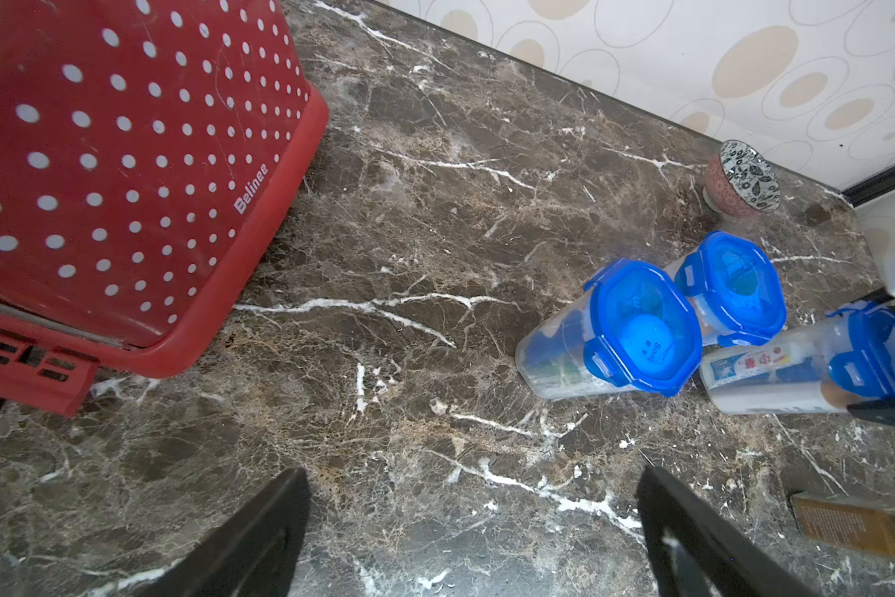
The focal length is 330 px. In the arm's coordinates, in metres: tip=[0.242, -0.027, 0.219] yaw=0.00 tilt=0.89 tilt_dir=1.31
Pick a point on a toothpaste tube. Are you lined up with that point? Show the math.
Toothpaste tube: at (749, 367)
Where the gripper would land if lowered straight down: (397, 458)
Error right in the image ≈ 0.346 m
Error up in the image ≈ 0.076 m
Image right, in the arm's axes = (cos(yaw), sin(yaw)) = (cos(0.00), sin(0.00)) = (1.000, 0.000)
Image up, in the arm's axes = (-sin(yaw), cos(yaw)) = (0.000, 1.000)
Move = error right × image right + error up × image up = 0.346 × (1.000, 0.000) + 0.076 × (0.000, 1.000) = (0.346, 0.076) m
Goal = tip + move = (0.242, -0.027) + (0.346, 0.076) = (0.588, 0.049) m
Length of the move = √(0.346² + 0.076²) = 0.354 m
Lined up (within 0.02 m)? 0.354 ≥ 0.02, so no
